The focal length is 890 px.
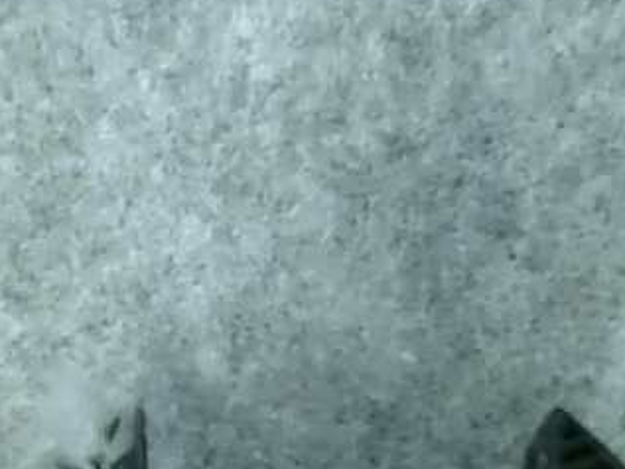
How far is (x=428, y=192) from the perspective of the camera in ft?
0.490

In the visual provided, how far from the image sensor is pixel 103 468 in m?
0.110

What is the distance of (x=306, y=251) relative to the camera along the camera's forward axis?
14.6cm

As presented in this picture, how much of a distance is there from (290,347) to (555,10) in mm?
68

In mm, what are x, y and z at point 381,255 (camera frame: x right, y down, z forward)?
(11, 3, 150)

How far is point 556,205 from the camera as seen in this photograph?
156mm

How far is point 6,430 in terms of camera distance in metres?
0.140

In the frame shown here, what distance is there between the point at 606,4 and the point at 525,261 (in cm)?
4.2

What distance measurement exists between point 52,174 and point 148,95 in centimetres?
1.9

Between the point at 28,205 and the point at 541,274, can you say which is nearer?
the point at 28,205

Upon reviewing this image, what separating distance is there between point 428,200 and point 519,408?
0.142ft

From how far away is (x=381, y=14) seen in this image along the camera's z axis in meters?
0.141

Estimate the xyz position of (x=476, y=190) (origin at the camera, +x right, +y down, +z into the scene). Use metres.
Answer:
(0.027, -0.007, 0.151)

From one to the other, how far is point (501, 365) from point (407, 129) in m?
0.046

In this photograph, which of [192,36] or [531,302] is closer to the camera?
[192,36]

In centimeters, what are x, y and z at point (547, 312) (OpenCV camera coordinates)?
(4.0, 1.4, 16.0)

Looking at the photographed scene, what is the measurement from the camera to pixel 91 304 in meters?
0.139

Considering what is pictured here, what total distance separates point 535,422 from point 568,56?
64 mm

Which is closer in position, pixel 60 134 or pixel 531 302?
pixel 60 134

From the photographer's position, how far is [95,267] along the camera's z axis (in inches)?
5.43

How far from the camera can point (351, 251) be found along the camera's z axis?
14.8 cm
